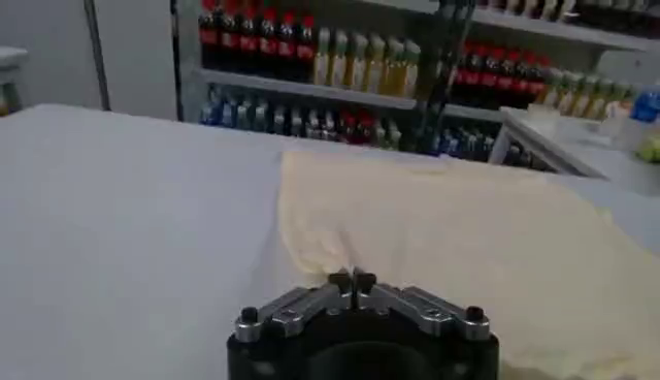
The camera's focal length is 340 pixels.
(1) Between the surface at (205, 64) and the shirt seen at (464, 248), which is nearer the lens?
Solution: the shirt seen at (464, 248)
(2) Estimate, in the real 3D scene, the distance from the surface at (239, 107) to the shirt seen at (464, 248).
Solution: 1.161 metres
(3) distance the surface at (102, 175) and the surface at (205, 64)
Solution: 0.991 metres
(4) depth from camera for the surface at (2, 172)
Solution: 0.420 metres
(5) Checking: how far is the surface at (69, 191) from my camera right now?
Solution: 0.409 metres
